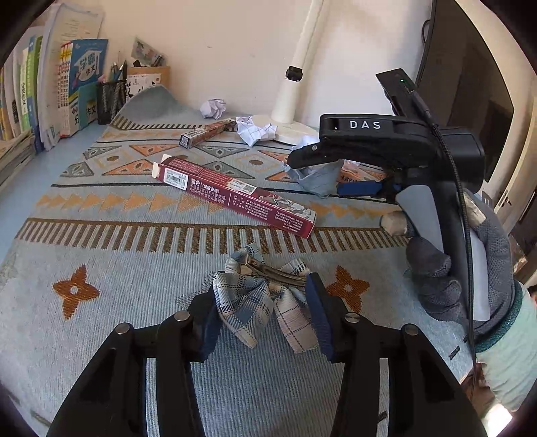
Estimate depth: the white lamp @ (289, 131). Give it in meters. Roughly 0.368 m.
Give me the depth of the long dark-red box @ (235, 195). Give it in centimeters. Roughly 17.5 cm.
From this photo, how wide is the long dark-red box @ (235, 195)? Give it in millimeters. Roughly 27 mm.
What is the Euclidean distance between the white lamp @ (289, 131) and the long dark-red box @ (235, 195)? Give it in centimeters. Roughly 25.8 cm.
